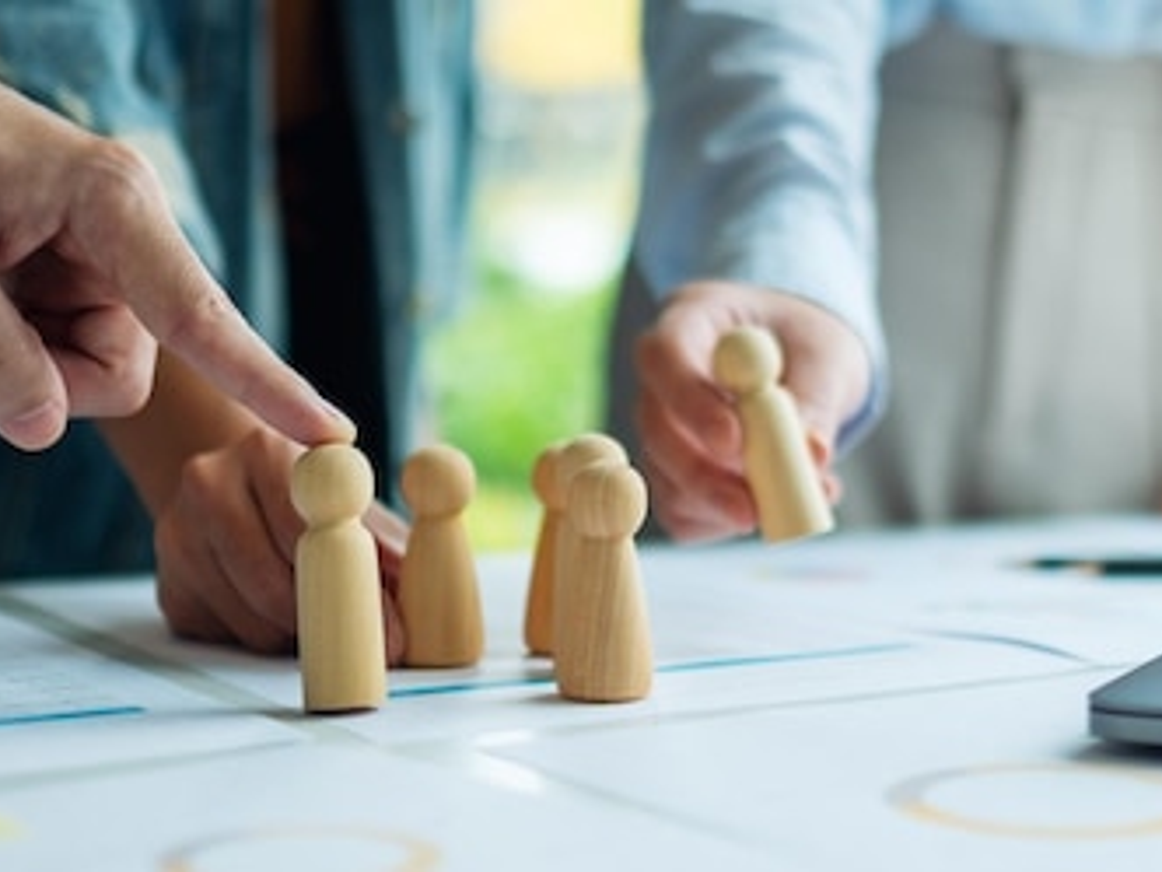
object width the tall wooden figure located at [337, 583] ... 2.1 cm.
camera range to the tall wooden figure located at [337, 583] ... 77.4 cm.
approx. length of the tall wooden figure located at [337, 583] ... 6.9 cm.
